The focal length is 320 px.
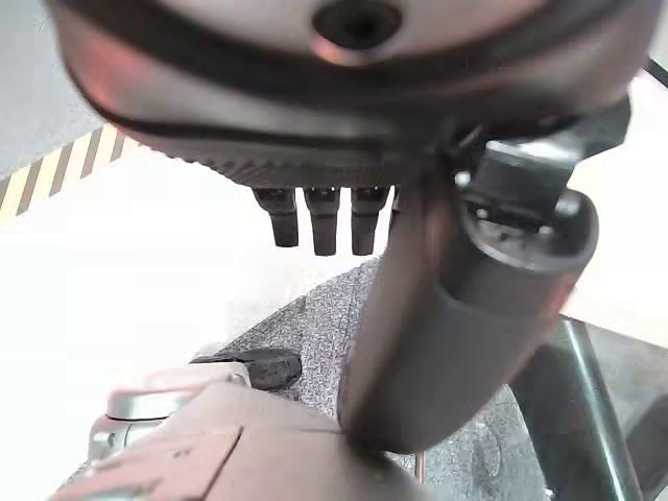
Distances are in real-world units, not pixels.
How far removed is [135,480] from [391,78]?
0.392ft

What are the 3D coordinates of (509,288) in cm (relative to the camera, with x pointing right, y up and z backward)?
(3.3, -0.5, -6.4)

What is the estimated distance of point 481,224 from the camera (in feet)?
0.216

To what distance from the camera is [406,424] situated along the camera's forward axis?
0.311 feet

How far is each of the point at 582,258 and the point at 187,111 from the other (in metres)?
0.085

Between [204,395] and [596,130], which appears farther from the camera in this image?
[204,395]

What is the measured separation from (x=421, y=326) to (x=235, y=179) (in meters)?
0.065

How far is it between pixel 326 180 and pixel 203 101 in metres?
0.033

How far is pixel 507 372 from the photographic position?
0.256 feet

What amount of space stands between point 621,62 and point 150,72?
0.092 metres

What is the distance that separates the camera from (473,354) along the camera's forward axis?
77 millimetres

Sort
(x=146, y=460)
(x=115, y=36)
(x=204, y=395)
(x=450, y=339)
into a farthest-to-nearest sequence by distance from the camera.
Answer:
(x=204, y=395) → (x=146, y=460) → (x=450, y=339) → (x=115, y=36)

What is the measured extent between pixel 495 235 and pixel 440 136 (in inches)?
1.09

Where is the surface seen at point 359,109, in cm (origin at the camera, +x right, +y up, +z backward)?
(0.3, 3.3, -6.7)

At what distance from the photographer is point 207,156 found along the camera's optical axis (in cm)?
7.7

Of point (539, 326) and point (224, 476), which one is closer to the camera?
point (539, 326)

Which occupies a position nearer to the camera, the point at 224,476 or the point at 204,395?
the point at 224,476

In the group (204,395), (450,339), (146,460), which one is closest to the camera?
(450,339)

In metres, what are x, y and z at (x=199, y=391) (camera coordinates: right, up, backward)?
(-0.099, -0.085, -0.213)

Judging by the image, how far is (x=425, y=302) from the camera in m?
0.076

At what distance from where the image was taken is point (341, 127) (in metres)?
0.070

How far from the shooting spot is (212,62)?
2.39 inches

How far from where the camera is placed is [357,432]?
0.355 feet
